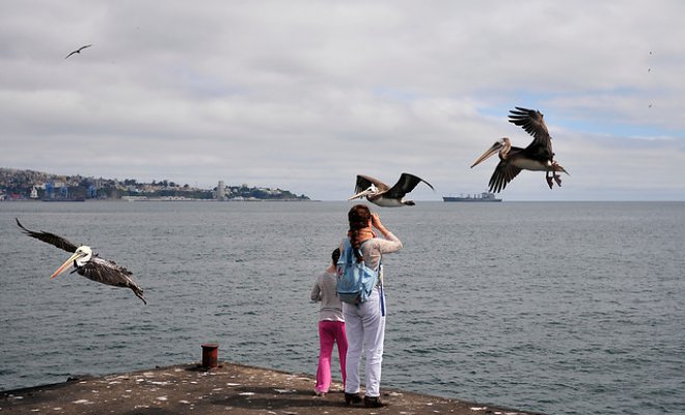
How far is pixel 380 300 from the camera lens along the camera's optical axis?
8.82 meters

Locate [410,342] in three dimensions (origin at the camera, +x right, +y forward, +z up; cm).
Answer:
(293, 3138, -584)

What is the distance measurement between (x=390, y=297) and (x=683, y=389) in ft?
75.7

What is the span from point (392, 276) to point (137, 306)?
76.2 ft

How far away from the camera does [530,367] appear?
27.4 m

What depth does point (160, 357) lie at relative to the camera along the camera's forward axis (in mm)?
28516

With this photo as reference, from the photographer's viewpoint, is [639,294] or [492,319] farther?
[639,294]

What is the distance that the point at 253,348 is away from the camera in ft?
99.3

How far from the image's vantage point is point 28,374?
2591 cm

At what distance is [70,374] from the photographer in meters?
26.0

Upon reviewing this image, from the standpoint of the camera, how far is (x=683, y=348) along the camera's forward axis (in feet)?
101

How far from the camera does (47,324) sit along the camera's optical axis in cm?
3550

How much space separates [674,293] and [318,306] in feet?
79.4

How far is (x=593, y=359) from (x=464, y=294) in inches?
763

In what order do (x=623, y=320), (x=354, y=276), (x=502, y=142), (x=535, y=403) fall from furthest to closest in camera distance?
1. (x=623, y=320)
2. (x=535, y=403)
3. (x=354, y=276)
4. (x=502, y=142)

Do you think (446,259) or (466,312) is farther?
(446,259)

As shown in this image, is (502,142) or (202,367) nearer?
(502,142)

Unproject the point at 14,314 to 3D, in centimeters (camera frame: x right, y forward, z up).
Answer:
(-1726, 3825, -564)

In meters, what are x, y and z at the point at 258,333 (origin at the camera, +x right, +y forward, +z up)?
(-3.85, 33.53, -5.81)

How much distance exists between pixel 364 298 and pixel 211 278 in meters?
49.0

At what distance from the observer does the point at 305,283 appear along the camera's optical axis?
53719 millimetres

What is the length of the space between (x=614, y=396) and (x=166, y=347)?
58.0ft

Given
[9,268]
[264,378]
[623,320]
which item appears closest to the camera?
[264,378]
